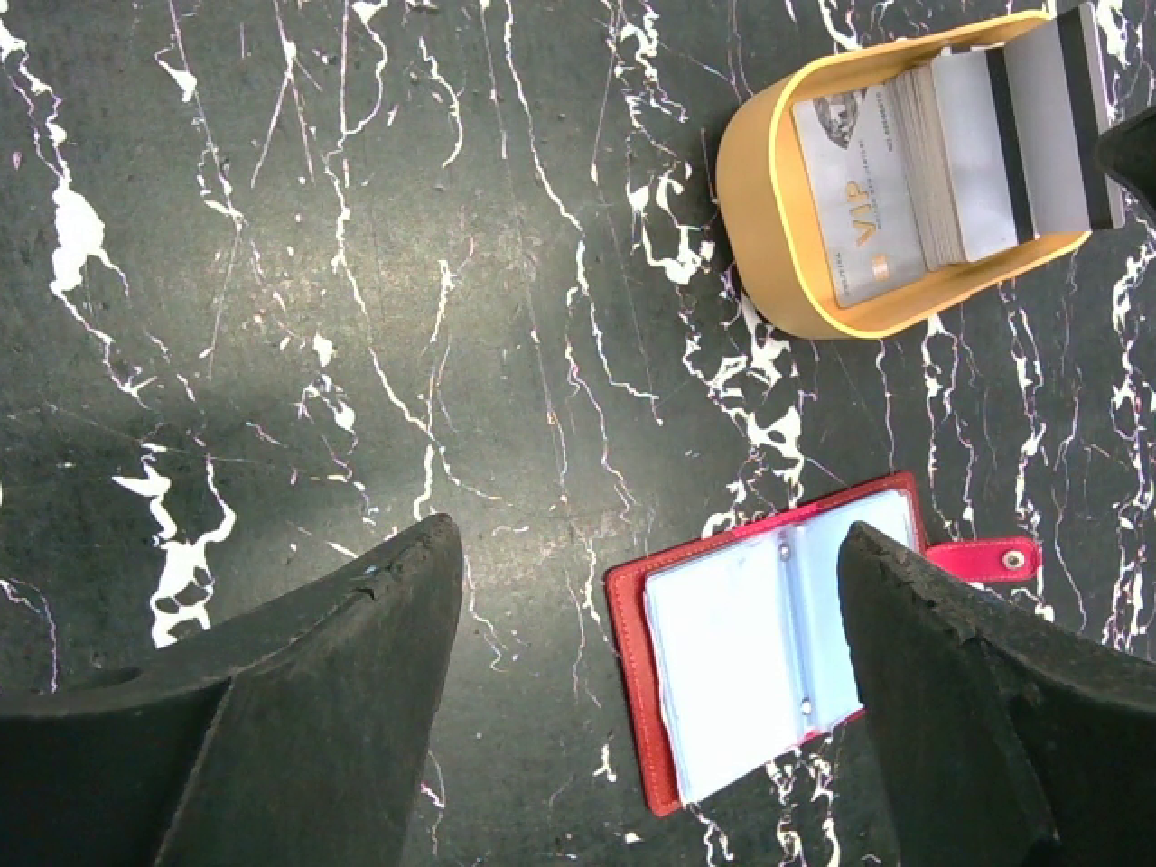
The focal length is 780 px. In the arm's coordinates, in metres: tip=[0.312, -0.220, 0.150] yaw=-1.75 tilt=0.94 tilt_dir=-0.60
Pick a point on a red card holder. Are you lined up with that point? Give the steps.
Red card holder: pixel (985, 560)
Spot straight below the gripper: (459, 475)
Error right in the picture ≈ 0.245 m
Error up in the picture ≈ -0.050 m
Picture right, in the arm's axes = (cos(yaw), sin(yaw)) = (cos(-1.75), sin(-1.75)) = (-0.178, -0.984)
Picture up, in the arm's axes = (-sin(yaw), cos(yaw)) = (0.984, -0.178)
Move = error right * picture right + error up * picture up = 0.245 * (-0.178, -0.984) + (-0.050) * (0.984, -0.178) = (-0.093, -0.232) m
Target = tip + move = (0.312, -0.220) + (-0.093, -0.232) = (0.219, -0.452) m
Distance to move = sqrt((-0.093)^2 + (-0.232)^2) = 0.250 m
Lined up (within 0.02 m)? 0.250 >= 0.02, so no
